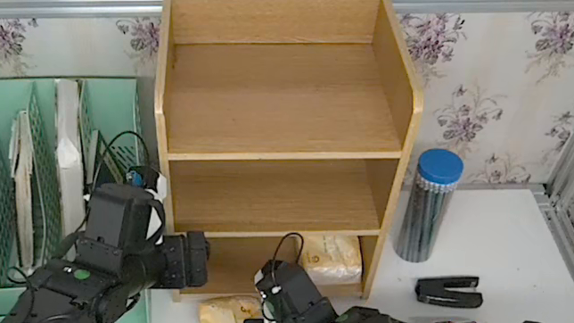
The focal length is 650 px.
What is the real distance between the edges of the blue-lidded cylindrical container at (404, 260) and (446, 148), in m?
0.208
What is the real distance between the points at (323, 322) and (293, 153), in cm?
22.1
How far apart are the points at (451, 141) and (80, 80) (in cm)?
67.7
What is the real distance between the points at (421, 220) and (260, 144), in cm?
35.2
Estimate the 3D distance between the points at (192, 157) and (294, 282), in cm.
20.9
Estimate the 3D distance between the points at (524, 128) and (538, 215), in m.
0.163
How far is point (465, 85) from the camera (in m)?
1.113
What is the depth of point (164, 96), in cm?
77.8
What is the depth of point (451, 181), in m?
0.993
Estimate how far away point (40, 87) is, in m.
1.017
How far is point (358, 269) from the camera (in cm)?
104.3
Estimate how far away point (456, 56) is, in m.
1.074
